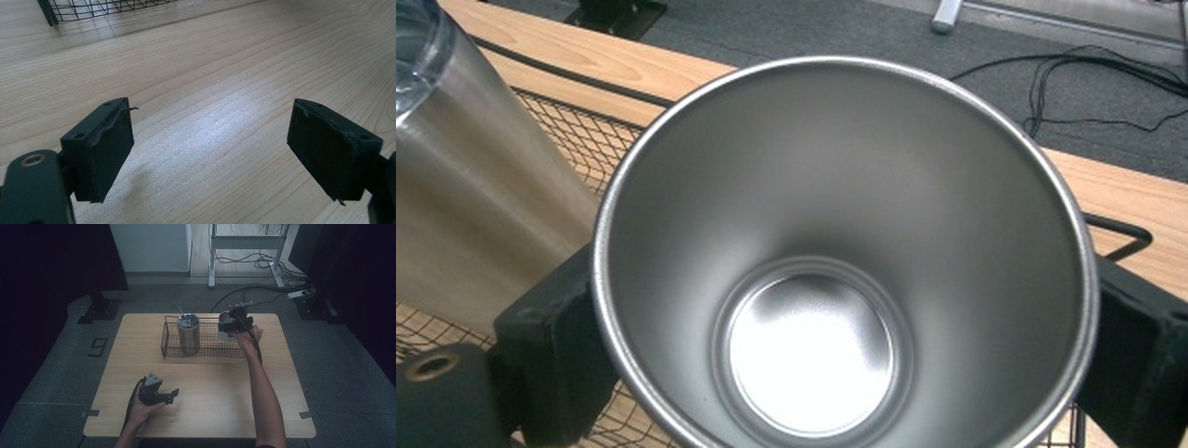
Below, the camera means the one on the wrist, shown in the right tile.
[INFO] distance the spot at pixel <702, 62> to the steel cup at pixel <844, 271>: 12 inches
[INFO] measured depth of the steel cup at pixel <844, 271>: 5 inches
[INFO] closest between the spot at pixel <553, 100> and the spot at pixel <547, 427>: the spot at pixel <547, 427>
